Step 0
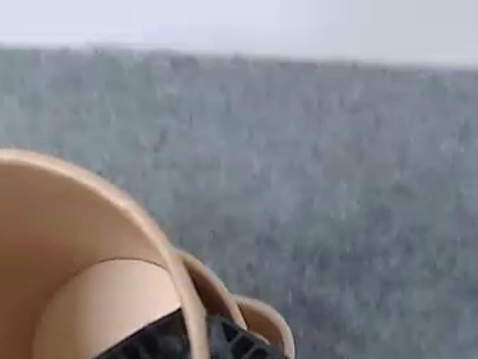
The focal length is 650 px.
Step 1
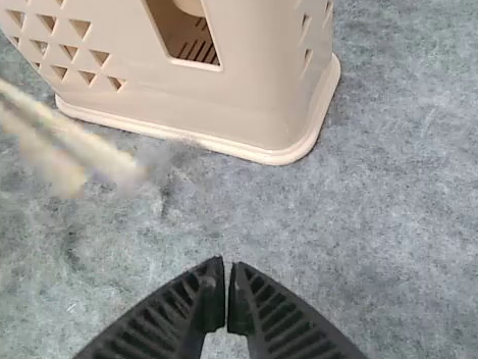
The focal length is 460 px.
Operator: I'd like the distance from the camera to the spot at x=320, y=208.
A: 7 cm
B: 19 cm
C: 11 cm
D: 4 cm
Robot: B
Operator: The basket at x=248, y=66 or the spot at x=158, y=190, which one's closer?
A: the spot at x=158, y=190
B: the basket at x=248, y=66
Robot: B
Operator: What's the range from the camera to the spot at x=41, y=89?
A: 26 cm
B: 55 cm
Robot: A
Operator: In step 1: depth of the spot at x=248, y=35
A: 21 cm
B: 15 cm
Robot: B
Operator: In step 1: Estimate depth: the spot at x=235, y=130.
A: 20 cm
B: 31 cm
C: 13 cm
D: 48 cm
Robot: A
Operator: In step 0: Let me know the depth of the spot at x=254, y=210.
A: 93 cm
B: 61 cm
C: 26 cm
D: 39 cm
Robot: D
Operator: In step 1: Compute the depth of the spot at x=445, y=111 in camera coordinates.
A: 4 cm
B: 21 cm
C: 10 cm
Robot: B
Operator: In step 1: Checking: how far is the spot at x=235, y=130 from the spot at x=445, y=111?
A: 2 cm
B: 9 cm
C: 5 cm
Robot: B
